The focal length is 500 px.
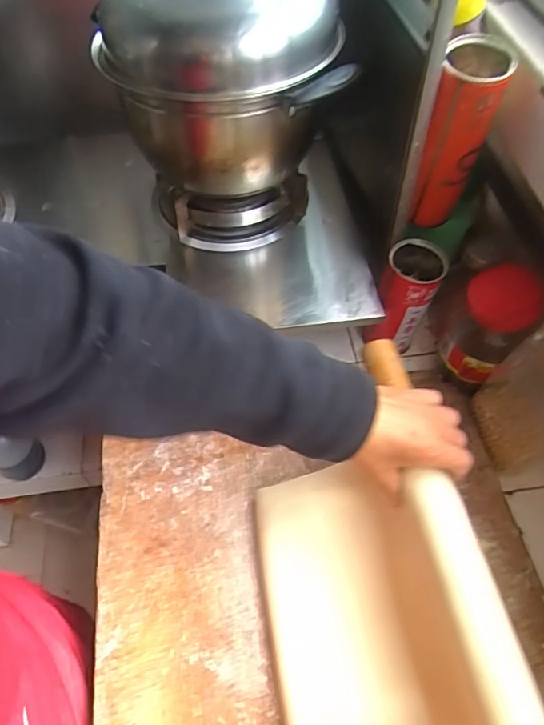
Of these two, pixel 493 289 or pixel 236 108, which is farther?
pixel 493 289

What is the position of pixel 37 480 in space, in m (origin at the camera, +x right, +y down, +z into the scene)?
(-0.447, 0.224, 0.954)

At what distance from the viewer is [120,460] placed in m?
0.575

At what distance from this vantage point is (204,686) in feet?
1.494

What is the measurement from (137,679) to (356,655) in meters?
0.200

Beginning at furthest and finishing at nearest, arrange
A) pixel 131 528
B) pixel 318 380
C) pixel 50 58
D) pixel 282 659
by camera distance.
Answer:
pixel 50 58
pixel 131 528
pixel 282 659
pixel 318 380

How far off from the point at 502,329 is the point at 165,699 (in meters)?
0.488

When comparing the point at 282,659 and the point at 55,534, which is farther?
the point at 55,534

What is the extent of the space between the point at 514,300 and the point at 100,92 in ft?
2.444

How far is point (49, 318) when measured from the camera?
0.263 meters

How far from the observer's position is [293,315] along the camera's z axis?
0.601m

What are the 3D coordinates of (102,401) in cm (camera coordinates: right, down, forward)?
(-10.5, 2.4, 31.1)

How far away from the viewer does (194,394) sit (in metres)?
0.339

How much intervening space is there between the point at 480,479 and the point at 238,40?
0.503 meters

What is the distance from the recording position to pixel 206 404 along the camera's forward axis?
34.5 centimetres

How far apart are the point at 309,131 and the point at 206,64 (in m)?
0.161

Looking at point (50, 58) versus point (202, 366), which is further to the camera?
point (50, 58)

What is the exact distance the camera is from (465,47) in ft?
1.518

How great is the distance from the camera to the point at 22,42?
771 mm

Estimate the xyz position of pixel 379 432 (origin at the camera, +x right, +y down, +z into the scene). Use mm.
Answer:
(85, 55, 394)

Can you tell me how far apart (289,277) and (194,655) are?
1.406ft

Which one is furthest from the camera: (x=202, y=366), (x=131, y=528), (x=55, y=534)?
(x=55, y=534)

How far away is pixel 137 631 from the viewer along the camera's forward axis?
1.573 ft
